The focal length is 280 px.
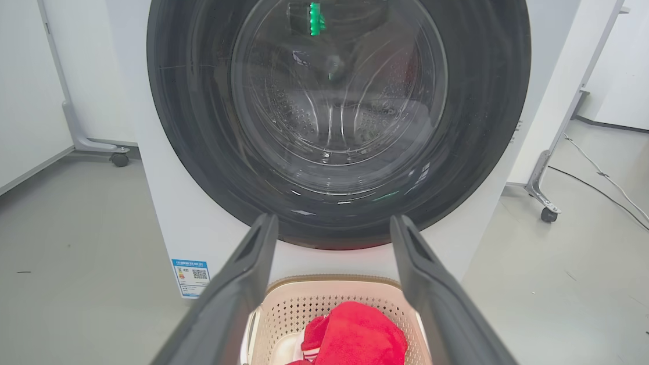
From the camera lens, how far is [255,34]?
14.30 inches

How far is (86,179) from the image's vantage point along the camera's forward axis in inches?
34.66

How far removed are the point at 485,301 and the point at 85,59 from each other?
4.114ft

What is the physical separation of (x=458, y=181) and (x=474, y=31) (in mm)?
186

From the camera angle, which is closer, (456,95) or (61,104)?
(456,95)

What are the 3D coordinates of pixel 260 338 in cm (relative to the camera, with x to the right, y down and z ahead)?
(-9.5, 23.3, 41.4)

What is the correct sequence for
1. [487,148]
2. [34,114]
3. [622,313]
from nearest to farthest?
[487,148]
[622,313]
[34,114]

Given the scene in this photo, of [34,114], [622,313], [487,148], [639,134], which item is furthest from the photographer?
[639,134]

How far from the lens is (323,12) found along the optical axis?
35.7 cm

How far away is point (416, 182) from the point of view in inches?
16.33

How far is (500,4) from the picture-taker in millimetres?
302

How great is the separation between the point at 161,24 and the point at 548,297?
0.85 meters

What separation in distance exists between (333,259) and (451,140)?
0.28m

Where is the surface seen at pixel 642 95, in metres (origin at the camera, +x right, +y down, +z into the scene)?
(2.167, -0.604, 1.715)

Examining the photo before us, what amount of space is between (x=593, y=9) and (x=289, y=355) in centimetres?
116.1

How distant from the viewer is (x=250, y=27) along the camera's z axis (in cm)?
35.6

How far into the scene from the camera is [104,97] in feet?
2.98

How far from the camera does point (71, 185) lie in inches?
33.42

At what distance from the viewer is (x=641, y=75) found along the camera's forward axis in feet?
5.44

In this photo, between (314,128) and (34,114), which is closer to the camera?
(314,128)

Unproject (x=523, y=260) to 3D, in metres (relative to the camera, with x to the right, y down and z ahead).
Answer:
(0.519, 0.201, 0.687)

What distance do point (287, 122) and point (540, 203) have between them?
98.0 cm

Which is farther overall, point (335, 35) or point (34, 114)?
point (34, 114)
